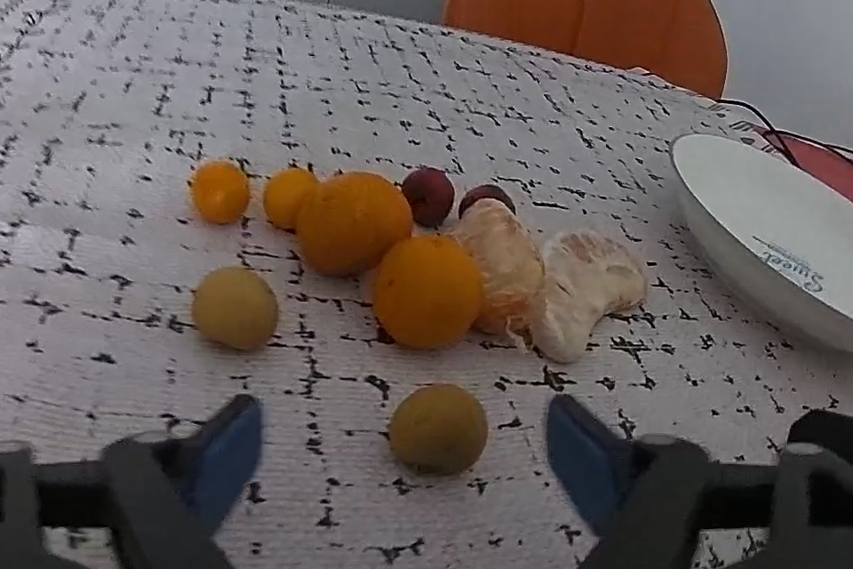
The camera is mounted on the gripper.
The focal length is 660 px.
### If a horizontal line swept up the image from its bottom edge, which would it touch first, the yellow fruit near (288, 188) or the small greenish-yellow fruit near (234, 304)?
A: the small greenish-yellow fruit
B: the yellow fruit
A: the small greenish-yellow fruit

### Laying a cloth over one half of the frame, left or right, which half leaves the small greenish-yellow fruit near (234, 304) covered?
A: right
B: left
B: left

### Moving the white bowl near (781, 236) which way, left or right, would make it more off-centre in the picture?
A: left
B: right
B: right

